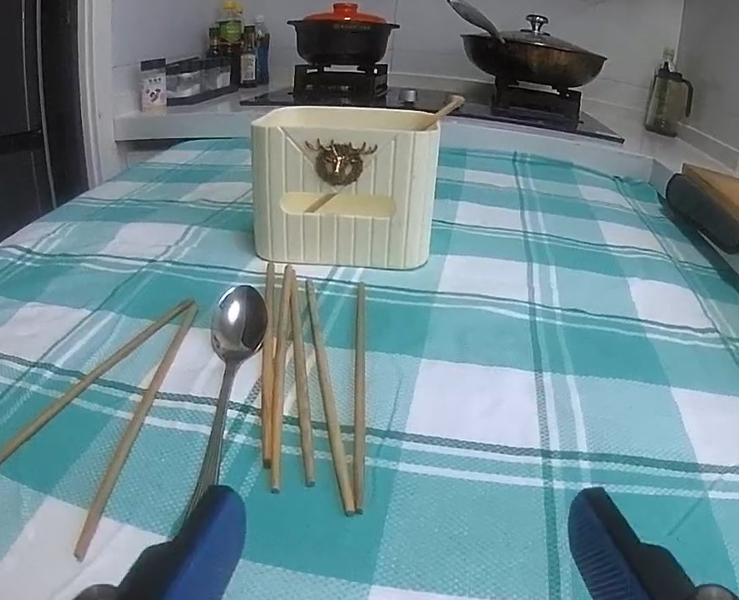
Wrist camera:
[request] Checking: how far is the spot at pixel (736,440) from the spot at pixel (483,347) (millimeters)? Answer in JSON.
[reply] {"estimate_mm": 186}
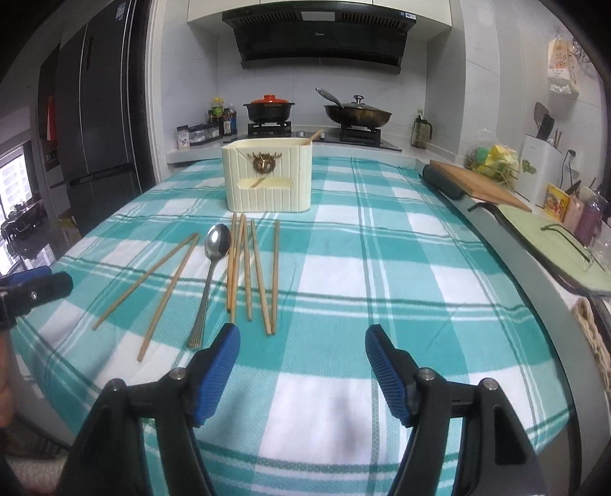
[request] Checking: how far is the spot at pixel (213,156) from the spot at pixel (438,107) (millimeters)? Answer in JSON.
[reply] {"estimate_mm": 1098}
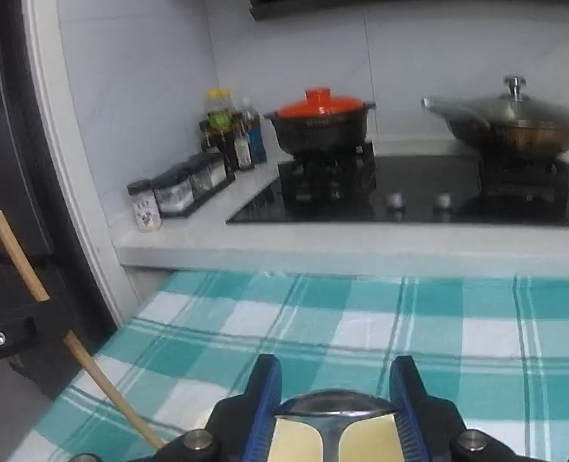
[request] Checking: how far is the spot at pixel (313,140) from the spot at pixel (75,41) (millimeters)? Answer in JSON.
[reply] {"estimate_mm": 553}
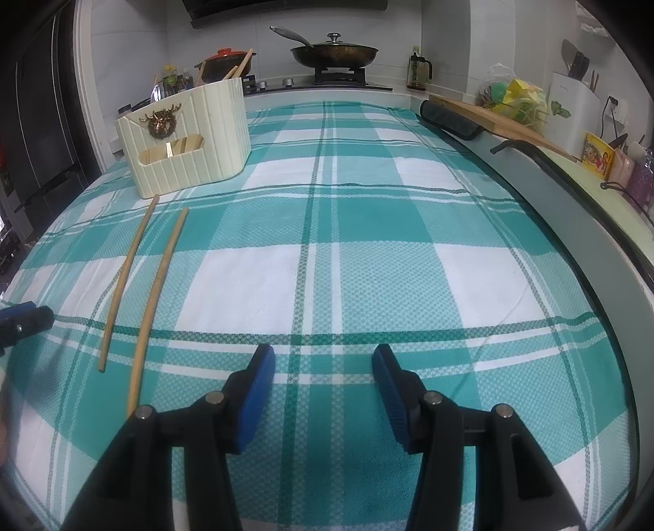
[request] Checking: how far is the spot at pixel (500,344) from the spot at pixel (169,226) (millimeters)? Answer in JSON.
[reply] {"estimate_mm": 287}
